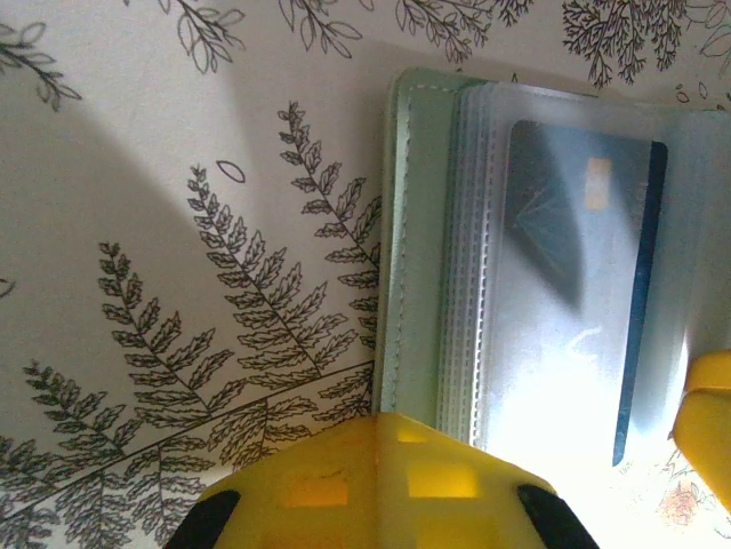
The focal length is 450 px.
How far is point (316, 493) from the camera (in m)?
0.07
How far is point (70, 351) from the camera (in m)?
0.07
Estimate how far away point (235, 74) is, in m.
0.07
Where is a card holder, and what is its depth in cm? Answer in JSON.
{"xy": [448, 199], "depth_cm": 8.7}
